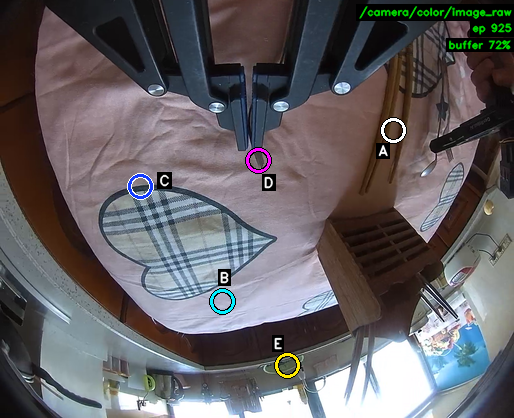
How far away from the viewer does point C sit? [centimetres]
About 14.9 centimeters.
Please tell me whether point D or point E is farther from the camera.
Point E.
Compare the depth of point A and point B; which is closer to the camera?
Point A.
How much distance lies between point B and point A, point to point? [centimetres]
About 35.6 centimeters.
